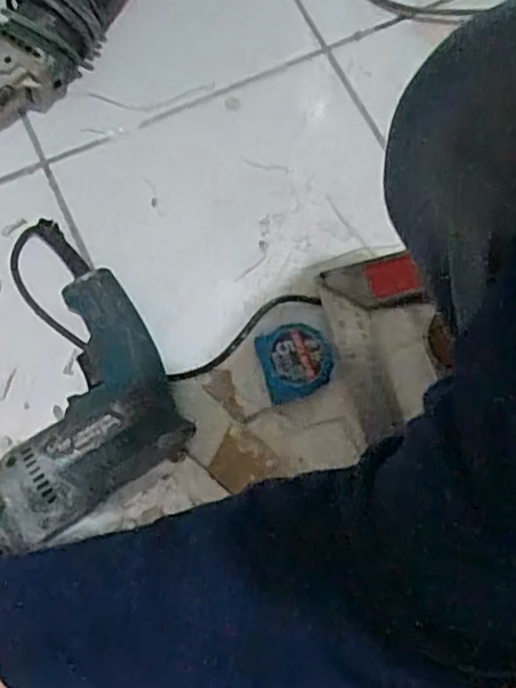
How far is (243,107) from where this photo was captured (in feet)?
2.084

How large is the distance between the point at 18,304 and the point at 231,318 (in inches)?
7.41

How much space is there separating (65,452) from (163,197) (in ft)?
0.832

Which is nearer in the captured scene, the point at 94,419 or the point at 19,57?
the point at 94,419

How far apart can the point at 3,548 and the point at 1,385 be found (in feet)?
0.472

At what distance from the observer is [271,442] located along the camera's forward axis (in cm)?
57.6

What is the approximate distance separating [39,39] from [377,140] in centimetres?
32.5

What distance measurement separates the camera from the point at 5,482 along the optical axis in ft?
1.646

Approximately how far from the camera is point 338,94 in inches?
25.38

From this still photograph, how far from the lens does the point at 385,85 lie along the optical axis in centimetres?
63.8

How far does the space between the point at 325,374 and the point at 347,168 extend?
0.210 metres

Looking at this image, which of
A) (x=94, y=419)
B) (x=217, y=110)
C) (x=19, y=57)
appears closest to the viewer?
(x=94, y=419)

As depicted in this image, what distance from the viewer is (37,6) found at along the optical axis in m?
0.575

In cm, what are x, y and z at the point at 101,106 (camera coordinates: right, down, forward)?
(-15.3, -23.1, 64.0)

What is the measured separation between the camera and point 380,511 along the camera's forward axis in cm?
29.7

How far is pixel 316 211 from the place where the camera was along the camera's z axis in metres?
0.628

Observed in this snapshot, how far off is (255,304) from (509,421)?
352 mm

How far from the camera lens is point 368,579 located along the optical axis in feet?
0.965

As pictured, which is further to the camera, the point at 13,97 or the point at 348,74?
the point at 348,74

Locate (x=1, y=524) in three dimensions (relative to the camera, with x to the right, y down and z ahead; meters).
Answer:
(-0.189, 0.133, 0.498)

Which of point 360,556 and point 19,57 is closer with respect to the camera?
point 360,556

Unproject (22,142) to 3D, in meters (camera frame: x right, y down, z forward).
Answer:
(-0.225, -0.193, 0.629)

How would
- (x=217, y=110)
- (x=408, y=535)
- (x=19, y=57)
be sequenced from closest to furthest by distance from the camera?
(x=408, y=535) → (x=19, y=57) → (x=217, y=110)
